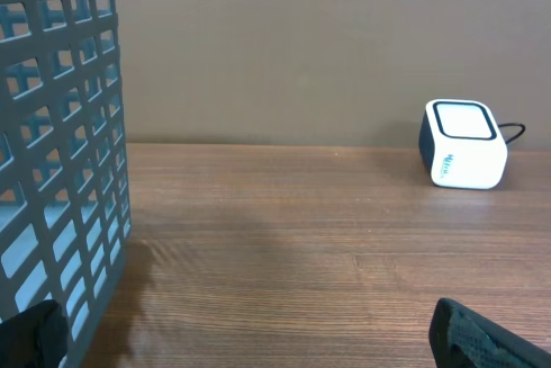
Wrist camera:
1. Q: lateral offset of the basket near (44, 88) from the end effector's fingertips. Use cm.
left: 9.9 cm
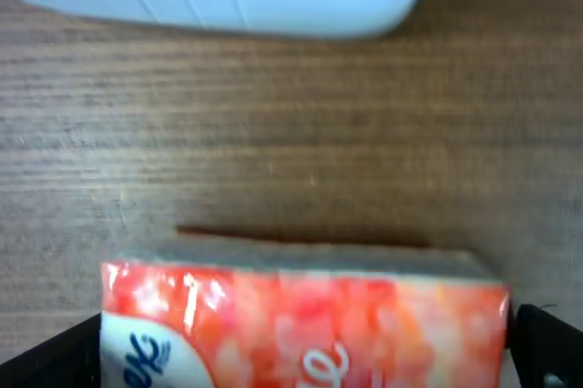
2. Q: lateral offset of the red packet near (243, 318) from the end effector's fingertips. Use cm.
left: 1.5 cm
